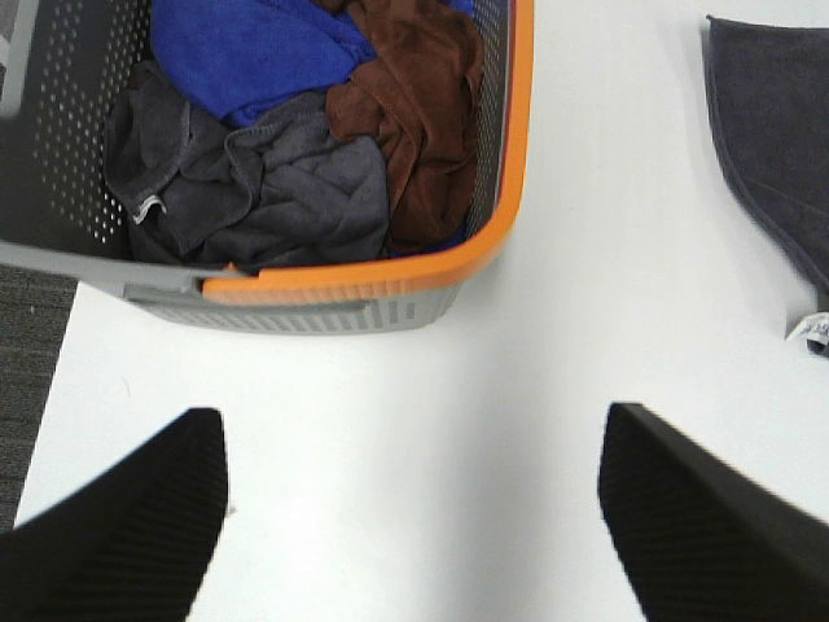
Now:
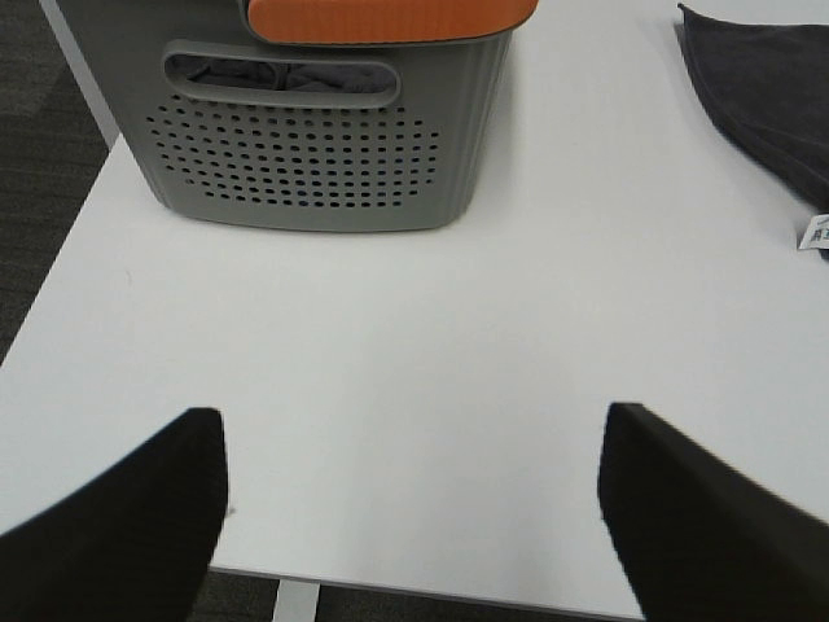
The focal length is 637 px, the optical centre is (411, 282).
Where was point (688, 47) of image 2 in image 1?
[712, 67]
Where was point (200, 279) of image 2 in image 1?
[193, 390]
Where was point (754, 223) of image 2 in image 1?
[744, 312]
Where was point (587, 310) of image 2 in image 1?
[562, 420]
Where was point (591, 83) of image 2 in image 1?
[596, 123]
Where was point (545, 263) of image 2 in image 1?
[526, 366]
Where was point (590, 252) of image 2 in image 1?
[571, 351]
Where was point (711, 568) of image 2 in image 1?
on the gripper
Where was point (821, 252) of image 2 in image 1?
[809, 343]
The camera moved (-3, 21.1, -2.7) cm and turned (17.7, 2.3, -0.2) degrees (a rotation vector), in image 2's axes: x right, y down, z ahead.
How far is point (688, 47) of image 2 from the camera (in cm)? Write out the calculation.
Same point in image 1: (712, 67)
Lens distortion: small
Corrected for the turn = (712, 67) rotated by (-17.7, -2.3, 0.2) degrees = (667, 274)
Parallax in y = 274 - 47 = 227 px
Pixels from centre = 274 - 282 = -8 px
Depth = (focal length × move down - pixels from centre × move ahead) / parallax = (637 × 21.1 - (-8) × (-2.7)) / 227 = (13440.7 - 21.6) / 227 = 13419.1 / 227 = 59.1 cm
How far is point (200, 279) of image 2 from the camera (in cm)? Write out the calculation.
Same point in image 1: (193, 390)
Lens distortion: small
Corrected for the turn = (193, 390) rotated by (-17.7, -2.3, 0.2) degrees = (137, 614)
Parallax in y = 614 - 279 = 335 px
Pixels from centre = 614 - 282 = 332 px
Depth = (focal length × move down - pixels from centre × move ahead) / parallax = (637 × 21.1 - 332 × (-2.7)) / 335 = (13440.7 - (-896.4)) / 335 = 14337.1 / 335 = 42.8 cm
